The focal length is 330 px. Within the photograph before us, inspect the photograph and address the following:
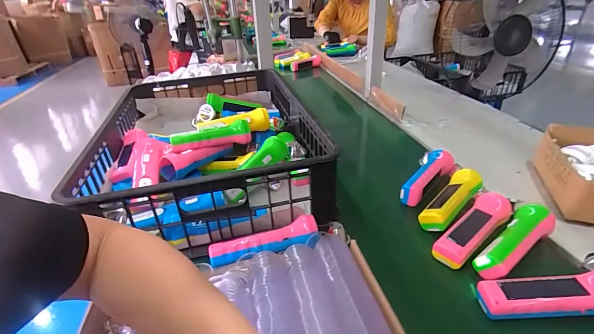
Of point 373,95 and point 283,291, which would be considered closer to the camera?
point 283,291

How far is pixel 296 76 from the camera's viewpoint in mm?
1479

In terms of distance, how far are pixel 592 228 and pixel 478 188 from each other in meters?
0.171

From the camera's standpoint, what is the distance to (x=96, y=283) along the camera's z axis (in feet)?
0.929

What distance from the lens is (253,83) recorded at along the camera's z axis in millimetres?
933

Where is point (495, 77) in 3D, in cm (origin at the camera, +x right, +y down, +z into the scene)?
(66.8, -30.2, 110.9)

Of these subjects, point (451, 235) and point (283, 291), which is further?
point (451, 235)

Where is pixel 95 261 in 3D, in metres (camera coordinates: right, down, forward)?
(-0.172, 0.080, 0.282)

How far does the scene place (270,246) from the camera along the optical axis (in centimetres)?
46.7

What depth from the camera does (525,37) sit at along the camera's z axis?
100.6cm

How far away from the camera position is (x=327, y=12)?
6.335ft

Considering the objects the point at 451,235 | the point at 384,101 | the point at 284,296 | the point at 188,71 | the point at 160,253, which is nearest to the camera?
the point at 160,253

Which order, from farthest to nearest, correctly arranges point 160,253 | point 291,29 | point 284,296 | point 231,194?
point 291,29
point 231,194
point 284,296
point 160,253

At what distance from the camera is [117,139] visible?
70.7cm

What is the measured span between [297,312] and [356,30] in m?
1.952

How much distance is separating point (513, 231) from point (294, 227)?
0.313m

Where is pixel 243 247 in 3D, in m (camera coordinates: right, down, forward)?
(-0.075, 0.113, 0.463)

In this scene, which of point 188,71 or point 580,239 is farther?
point 188,71

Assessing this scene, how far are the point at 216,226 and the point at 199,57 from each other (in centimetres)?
126.9

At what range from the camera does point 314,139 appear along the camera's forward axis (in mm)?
597

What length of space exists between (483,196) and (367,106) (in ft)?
2.011

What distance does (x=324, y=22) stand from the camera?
192.7 centimetres

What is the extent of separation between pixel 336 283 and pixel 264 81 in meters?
0.656
